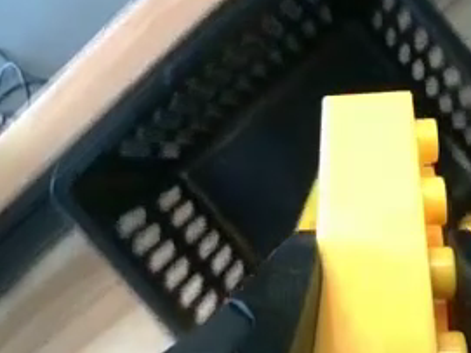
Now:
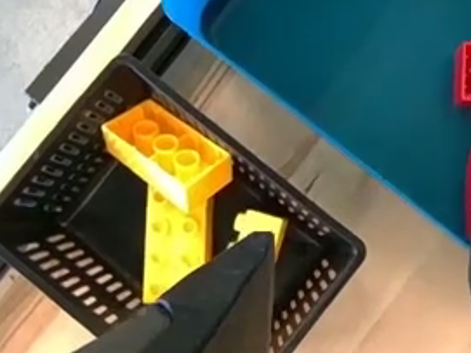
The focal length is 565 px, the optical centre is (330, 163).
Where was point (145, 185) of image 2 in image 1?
[316, 138]
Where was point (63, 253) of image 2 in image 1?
[177, 227]
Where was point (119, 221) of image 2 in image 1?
[265, 186]
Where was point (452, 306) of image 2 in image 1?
out of view
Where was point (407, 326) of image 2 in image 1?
out of view
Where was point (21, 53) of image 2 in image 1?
out of view
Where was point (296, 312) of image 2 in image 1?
out of view
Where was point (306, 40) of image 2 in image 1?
out of view
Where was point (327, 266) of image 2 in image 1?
out of view
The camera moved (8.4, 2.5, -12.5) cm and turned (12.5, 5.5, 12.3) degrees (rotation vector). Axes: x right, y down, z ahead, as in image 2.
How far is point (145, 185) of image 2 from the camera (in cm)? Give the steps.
In image 1: (316, 138)
Lens distortion: small
With the camera's turn undone = (316, 138) rotated by (-12.5, -5.5, -12.3) degrees = (269, 271)
Disparity in x = 269 - 145 = 124 px
Pixels from centre = 269 - 330 = -61 px
Depth = (focal length × move right - pixels from centre × move ahead) / disparity = (565 × 8.4 - (-61) × (-12.5)) / 124 = (4746 - 762.5) / 124 = 3983.5 / 124 = 32.1 cm
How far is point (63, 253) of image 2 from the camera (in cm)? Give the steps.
In image 1: (177, 227)
Lens distortion: small
With the camera's turn undone = (177, 227) rotated by (-12.5, -5.5, -12.3) degrees = (139, 401)
Disparity in y = 401 - 253 = 148 px
Pixels from centre = 401 - 163 = 238 px
Depth = (focal length × move down - pixels from centre × move ahead) / disparity = (565 × 2.5 - 238 × (-12.5)) / 148 = (1412.5 - (-2975)) / 148 = 4387.5 / 148 = 29.6 cm
